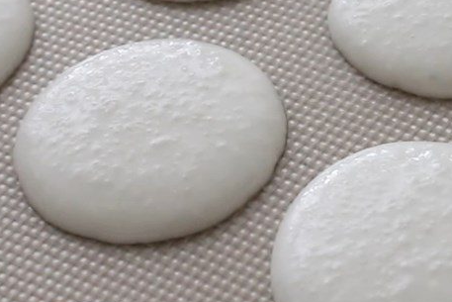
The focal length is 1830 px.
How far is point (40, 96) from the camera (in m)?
0.272
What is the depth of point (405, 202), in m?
0.250
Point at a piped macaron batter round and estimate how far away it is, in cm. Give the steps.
Position in the image: (149, 142)
Edge pixels: (17, 173), (282, 110)
Span in pixels = √((282 − 17)² + (173 − 110)²) = 272 px
True span ≈ 3.9 cm
Distance from the camera = focal length × true span ÷ span in pixels = 1830 × 3.9 ÷ 272 = 26.2 cm
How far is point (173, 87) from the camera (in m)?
0.267
